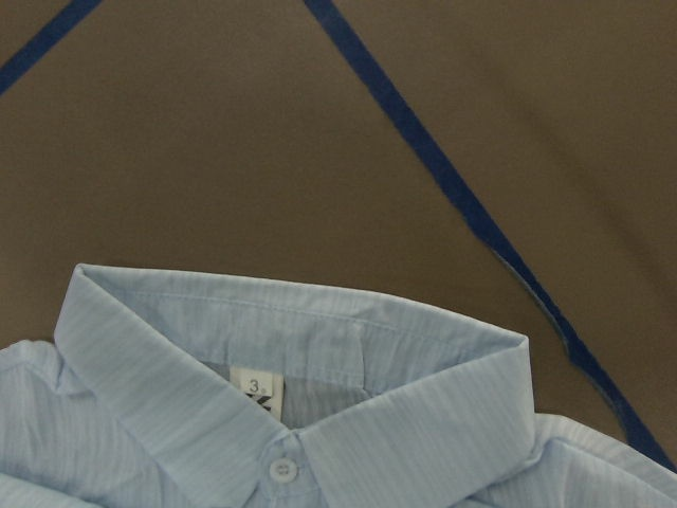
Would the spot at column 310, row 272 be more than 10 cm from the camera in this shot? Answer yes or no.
Yes.
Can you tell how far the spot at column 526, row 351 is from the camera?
I'd estimate 19.4 cm.
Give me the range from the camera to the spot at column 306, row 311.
About 21.6 cm from the camera.
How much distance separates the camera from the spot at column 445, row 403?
Close to 19.5 cm.
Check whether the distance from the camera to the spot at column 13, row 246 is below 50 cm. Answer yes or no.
Yes.
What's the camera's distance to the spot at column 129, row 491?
22.7 cm, roughly.
